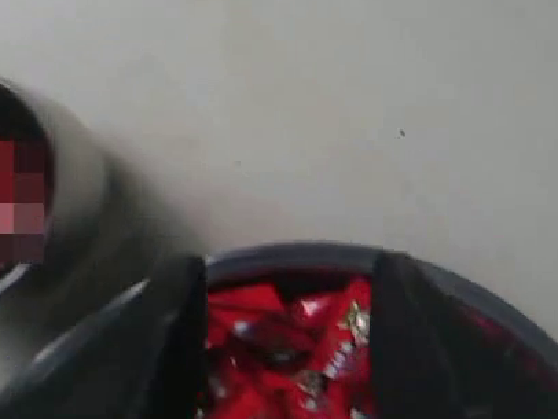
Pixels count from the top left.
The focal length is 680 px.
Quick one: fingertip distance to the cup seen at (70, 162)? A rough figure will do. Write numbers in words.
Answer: nine centimetres
